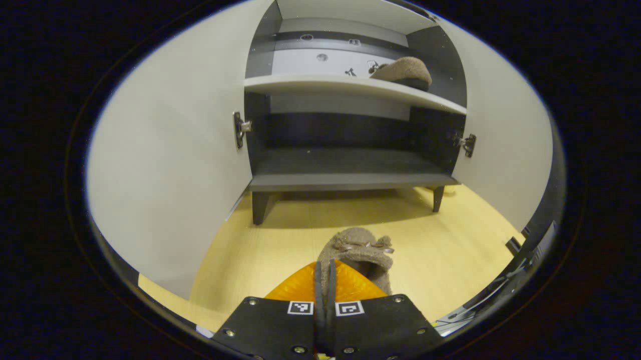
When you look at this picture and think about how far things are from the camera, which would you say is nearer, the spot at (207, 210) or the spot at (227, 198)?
the spot at (207, 210)
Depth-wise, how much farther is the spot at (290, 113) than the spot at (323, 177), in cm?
18.6 cm
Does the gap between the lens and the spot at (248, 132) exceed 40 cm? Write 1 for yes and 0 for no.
0
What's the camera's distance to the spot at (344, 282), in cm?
10.0 cm
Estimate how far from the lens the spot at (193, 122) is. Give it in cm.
10.2 cm
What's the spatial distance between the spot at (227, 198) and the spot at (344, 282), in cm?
16.9 cm
